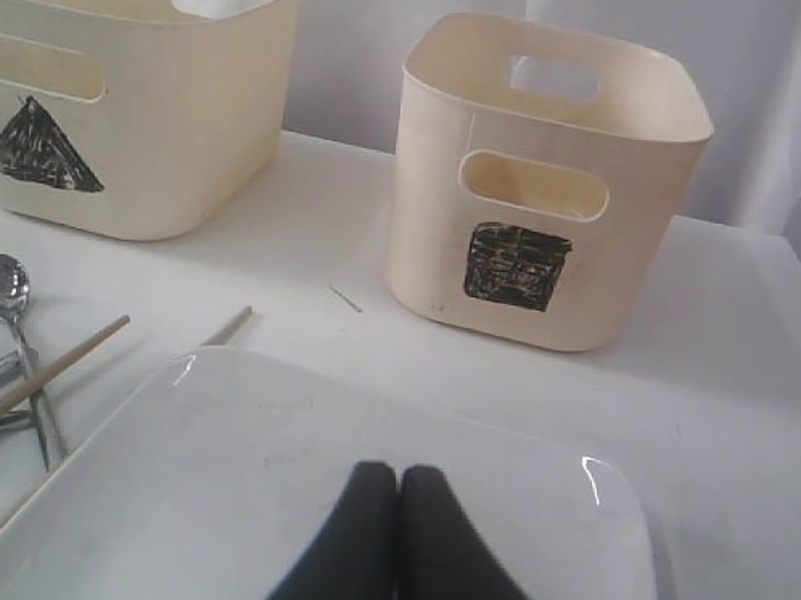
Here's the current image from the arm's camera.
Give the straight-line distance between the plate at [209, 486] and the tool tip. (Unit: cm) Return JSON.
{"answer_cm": 24.4}

